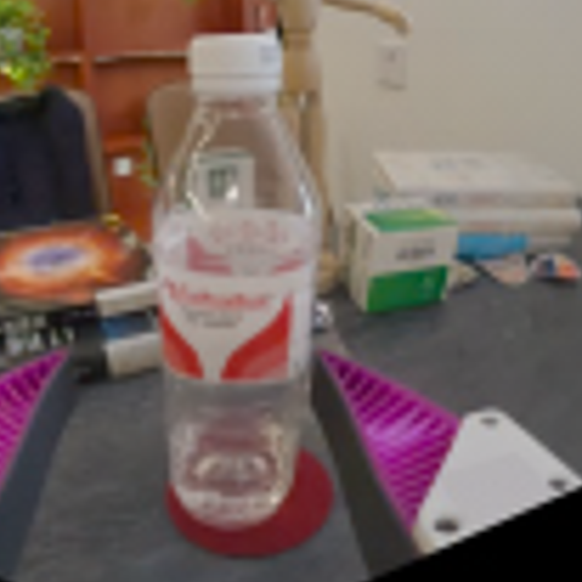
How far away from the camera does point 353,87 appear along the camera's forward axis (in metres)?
1.13

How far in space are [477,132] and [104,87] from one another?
189.4cm

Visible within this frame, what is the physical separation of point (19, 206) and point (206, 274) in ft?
2.69

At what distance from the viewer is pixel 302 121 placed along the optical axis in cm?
41.3

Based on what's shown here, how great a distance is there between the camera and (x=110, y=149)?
2.18 m

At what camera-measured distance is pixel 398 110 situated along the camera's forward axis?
102.6 cm

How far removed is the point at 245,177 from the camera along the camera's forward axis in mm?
156

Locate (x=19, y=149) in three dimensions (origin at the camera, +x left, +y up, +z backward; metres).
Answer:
(0.509, 0.251, -0.805)

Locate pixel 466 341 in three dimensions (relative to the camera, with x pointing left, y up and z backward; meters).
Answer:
(-0.146, -0.049, -0.394)

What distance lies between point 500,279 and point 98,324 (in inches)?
14.99

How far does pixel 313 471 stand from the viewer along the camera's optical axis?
0.28 m

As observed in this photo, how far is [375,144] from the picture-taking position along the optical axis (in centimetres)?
112.3

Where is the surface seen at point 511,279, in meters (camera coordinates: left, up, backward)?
(-0.231, -0.002, -0.480)

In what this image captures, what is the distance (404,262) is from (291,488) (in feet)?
0.72

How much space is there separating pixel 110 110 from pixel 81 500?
90.68 inches

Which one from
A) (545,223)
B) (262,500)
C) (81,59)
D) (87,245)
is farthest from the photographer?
(81,59)

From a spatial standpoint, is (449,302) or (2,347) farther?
(449,302)

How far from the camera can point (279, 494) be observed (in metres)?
0.23

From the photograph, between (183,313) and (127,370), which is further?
(127,370)

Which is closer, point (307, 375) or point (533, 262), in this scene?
point (307, 375)

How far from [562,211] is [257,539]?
0.47m

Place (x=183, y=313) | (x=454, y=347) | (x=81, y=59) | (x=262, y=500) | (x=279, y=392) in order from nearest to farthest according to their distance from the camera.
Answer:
(x=183, y=313)
(x=279, y=392)
(x=262, y=500)
(x=454, y=347)
(x=81, y=59)

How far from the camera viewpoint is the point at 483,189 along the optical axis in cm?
50.1
